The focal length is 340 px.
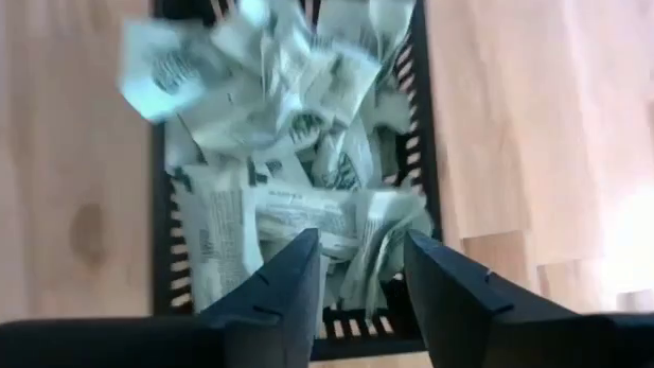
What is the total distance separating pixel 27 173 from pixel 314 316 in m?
0.180

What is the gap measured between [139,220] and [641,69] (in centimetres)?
31.4

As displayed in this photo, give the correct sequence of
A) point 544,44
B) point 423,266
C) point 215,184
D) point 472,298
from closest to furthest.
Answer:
point 472,298 → point 423,266 → point 215,184 → point 544,44

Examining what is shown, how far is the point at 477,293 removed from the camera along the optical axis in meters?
0.065

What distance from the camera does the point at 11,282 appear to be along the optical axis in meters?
0.173

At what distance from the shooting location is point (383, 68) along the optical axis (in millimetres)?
143

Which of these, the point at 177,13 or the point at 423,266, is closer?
the point at 423,266

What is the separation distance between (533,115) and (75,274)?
26.9 cm

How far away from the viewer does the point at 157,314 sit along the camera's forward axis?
129 mm

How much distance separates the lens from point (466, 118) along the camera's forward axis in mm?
201

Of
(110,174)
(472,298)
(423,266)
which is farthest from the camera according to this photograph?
(110,174)

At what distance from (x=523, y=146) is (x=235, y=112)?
0.167 metres

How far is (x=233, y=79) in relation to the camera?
0.136m

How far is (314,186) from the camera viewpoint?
0.137 m

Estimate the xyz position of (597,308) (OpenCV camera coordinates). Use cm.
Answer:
(15.7, 7.2, 19.6)

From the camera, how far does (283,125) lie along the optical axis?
0.424 ft

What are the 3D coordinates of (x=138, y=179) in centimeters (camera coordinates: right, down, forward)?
(-10.0, -0.2, 18.3)

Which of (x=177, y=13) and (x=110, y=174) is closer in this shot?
(x=177, y=13)

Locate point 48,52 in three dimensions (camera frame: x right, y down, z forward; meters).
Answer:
(-0.150, -0.071, 0.185)

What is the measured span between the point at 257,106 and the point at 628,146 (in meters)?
0.226

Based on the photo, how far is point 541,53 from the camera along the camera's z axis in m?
0.209

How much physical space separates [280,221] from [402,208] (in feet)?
0.158

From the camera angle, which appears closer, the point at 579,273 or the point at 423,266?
the point at 423,266
